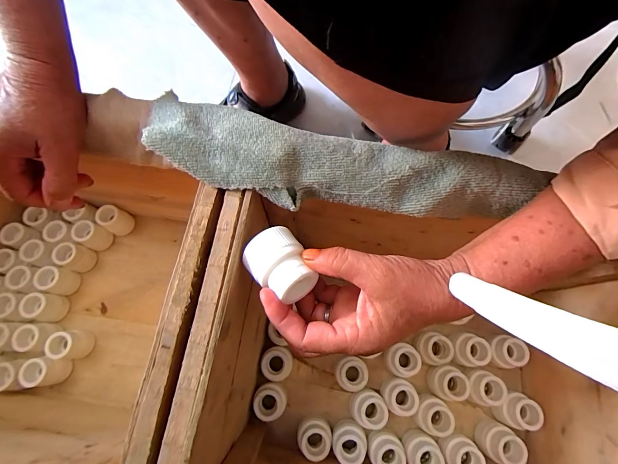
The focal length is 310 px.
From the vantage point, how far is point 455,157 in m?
0.24

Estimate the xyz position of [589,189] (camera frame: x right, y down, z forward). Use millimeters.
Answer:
(169, -26, 185)

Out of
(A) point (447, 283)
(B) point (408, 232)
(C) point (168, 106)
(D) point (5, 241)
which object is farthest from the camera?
(D) point (5, 241)

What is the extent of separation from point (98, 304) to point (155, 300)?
0.09 m

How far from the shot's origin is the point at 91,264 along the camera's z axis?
1.617ft

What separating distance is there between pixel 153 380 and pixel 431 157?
25.1 centimetres

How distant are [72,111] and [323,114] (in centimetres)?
43.7

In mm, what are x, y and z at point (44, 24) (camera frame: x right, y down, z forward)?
(-192, -151, 223)

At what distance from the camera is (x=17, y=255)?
1.543 feet

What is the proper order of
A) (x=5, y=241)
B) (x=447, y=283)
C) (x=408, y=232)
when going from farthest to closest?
1. (x=5, y=241)
2. (x=408, y=232)
3. (x=447, y=283)

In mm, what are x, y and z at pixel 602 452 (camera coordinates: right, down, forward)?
(299, 225, 313)

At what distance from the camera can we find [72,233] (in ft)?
1.53

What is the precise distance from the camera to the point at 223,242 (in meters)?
0.23

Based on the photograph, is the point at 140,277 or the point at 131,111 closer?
the point at 131,111

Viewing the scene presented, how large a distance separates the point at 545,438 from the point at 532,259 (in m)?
0.34

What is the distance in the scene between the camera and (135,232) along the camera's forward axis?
51.1 cm

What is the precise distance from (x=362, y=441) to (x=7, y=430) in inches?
14.84

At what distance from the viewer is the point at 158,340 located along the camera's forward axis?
206mm

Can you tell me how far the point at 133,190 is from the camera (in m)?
0.41

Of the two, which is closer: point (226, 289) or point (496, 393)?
point (226, 289)

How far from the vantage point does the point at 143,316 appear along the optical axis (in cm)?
47.0

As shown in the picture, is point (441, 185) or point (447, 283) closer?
point (447, 283)

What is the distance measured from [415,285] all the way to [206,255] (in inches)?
5.79
